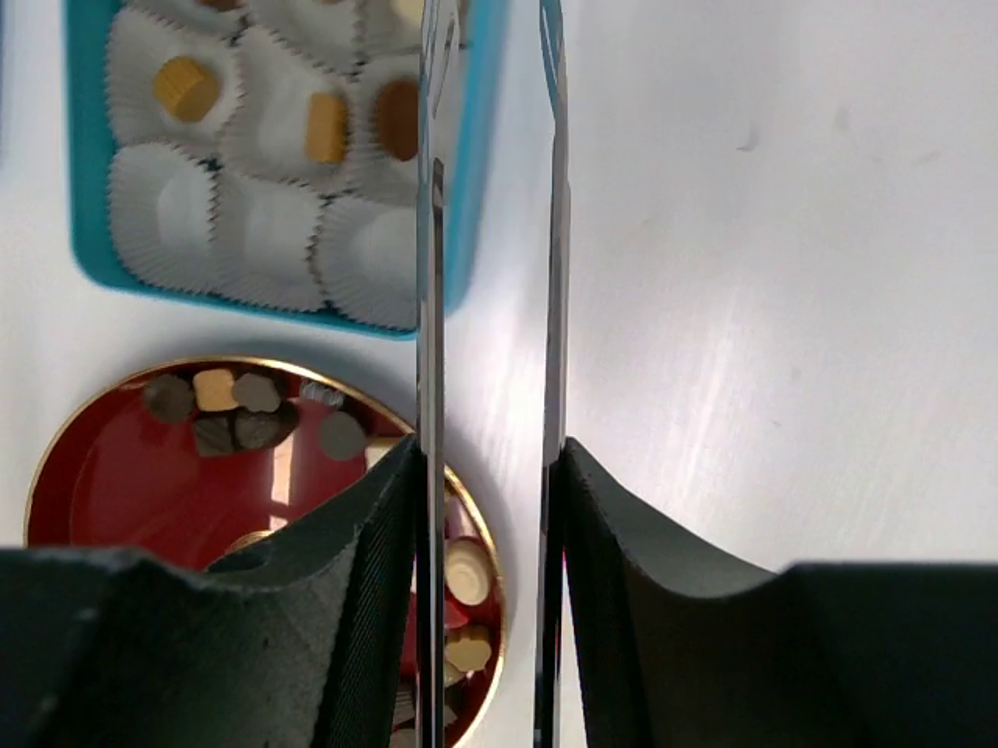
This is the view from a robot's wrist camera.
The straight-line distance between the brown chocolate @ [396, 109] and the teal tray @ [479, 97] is 4 centimetres.
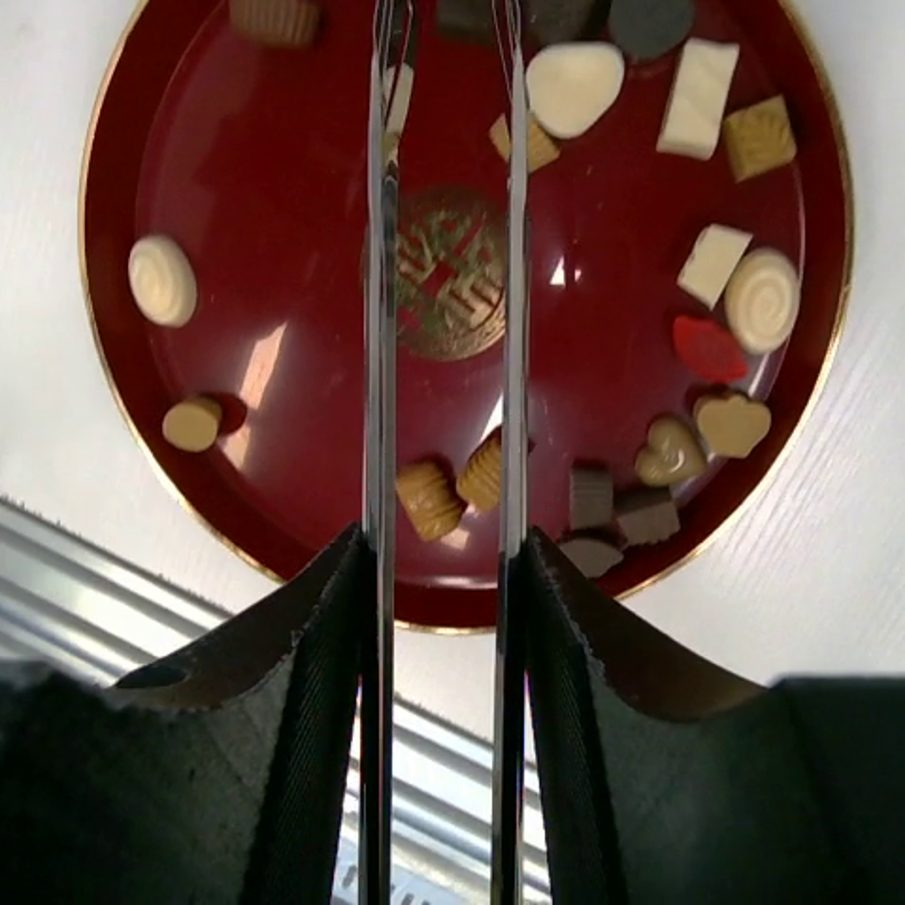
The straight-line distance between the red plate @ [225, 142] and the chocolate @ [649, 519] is 23 centimetres.
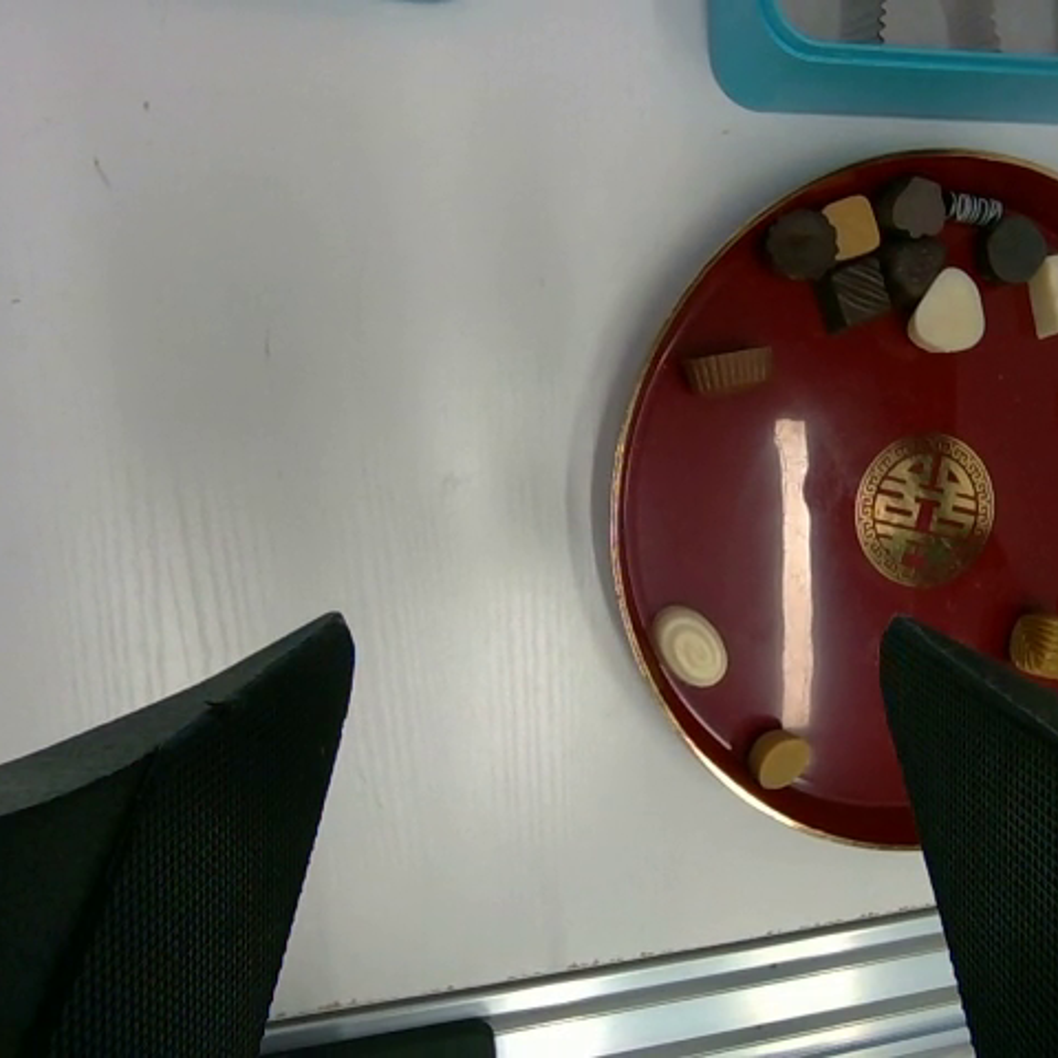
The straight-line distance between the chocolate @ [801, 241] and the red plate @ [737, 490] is 10 centimetres.
